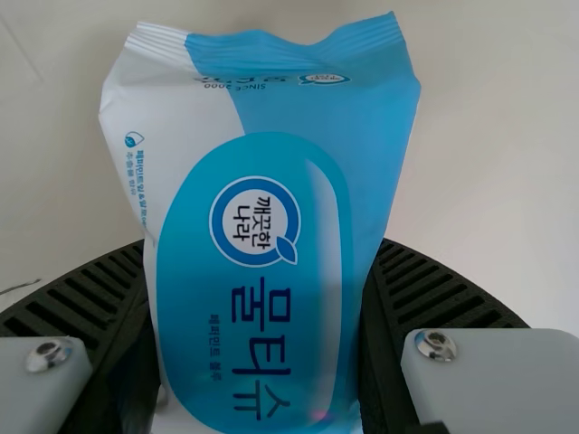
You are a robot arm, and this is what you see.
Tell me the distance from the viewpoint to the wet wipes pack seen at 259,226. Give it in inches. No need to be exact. about 3 in
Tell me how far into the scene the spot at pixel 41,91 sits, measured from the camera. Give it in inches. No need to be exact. about 5 in
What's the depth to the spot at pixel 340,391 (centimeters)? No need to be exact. about 9 cm
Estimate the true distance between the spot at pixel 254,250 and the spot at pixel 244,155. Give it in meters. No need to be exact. about 0.02 m
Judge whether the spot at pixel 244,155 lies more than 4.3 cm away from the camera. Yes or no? yes
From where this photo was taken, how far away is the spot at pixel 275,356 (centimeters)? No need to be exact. about 9 cm
